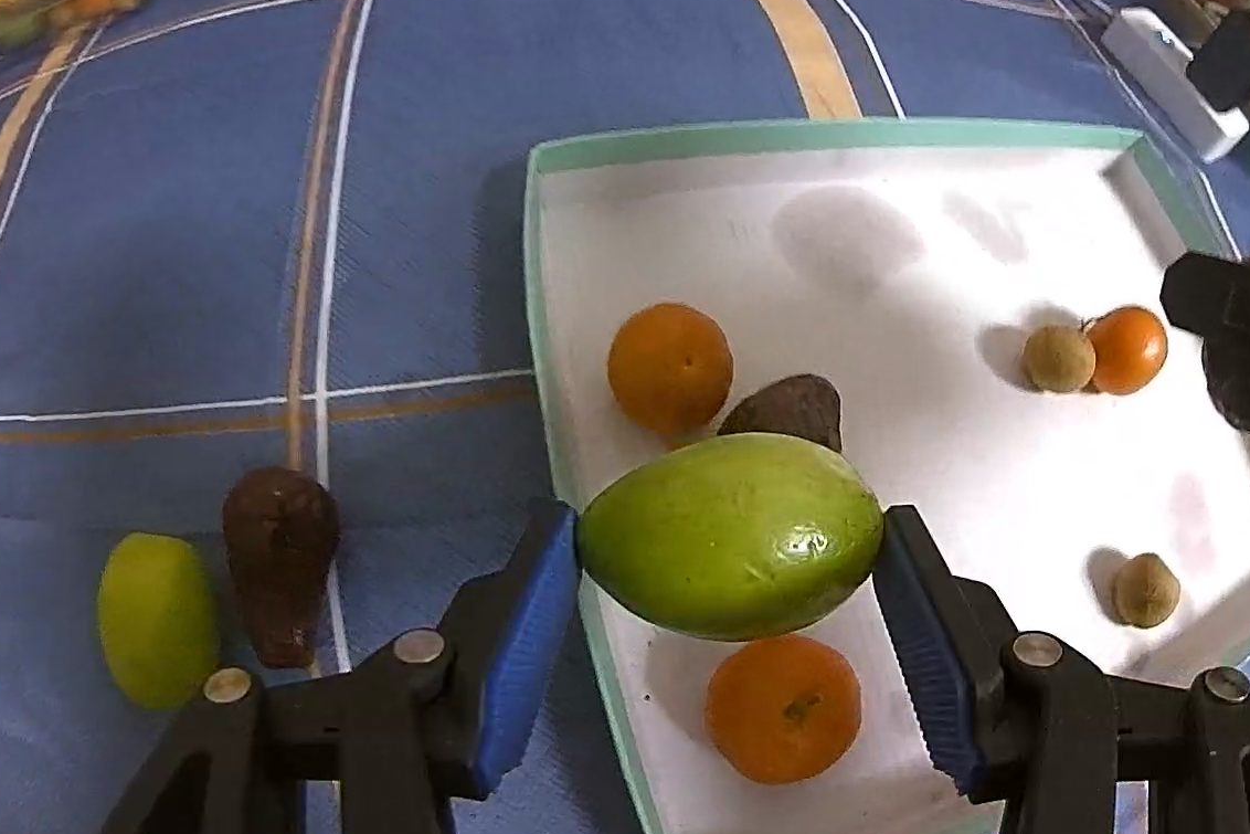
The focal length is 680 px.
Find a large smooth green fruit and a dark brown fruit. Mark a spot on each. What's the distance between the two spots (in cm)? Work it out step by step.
Large smooth green fruit: pixel (753, 534), depth ≈ 9.9 cm
Dark brown fruit: pixel (281, 518), depth ≈ 14.3 cm
Gap in the image plane ≈ 11.9 cm
Depth gap = 14.3 - 9.9 = 4.4 cm
Straight-line distance = √(gap in the image plane² + depth gap²) = √(11.9² + 4.4²) = 12.7 cm
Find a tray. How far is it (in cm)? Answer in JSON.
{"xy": [894, 260], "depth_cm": 24.5}
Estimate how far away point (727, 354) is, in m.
0.19
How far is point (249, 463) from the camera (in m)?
0.17
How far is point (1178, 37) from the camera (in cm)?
43.2
